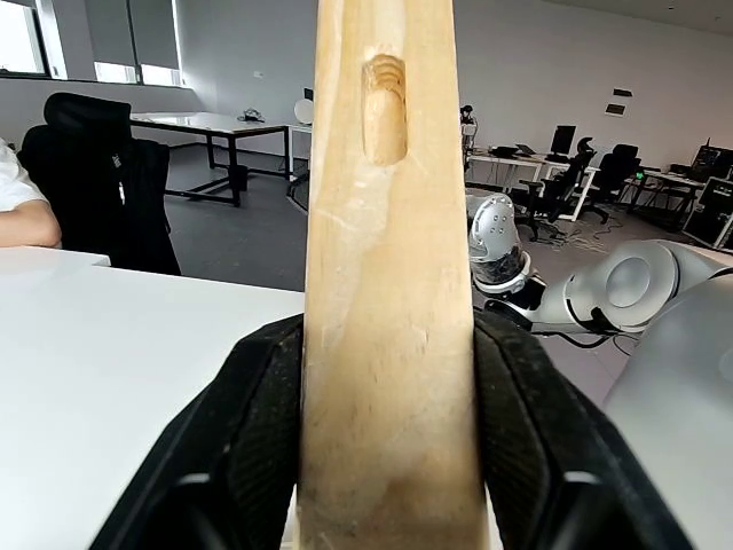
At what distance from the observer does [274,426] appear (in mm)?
64

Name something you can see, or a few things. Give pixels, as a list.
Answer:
- dark floor [242, 229]

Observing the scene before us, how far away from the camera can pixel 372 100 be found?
9.1cm

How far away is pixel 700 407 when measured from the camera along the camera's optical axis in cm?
21.9

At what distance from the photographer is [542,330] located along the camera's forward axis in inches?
17.53

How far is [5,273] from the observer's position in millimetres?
647

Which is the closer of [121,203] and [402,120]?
[402,120]

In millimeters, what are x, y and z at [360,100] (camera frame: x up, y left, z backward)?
(50, 4, -88)

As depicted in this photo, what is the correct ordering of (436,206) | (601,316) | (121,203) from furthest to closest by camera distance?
(121,203), (601,316), (436,206)

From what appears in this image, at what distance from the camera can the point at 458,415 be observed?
7.2cm

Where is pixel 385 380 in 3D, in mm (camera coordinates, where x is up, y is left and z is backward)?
(-18, -2, -73)

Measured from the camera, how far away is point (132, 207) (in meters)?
1.17

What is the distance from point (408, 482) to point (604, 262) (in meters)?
0.38

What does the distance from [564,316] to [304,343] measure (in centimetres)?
40.4

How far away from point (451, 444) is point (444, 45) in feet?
0.32

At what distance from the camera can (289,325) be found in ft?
0.26

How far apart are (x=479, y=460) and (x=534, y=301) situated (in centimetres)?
40.7
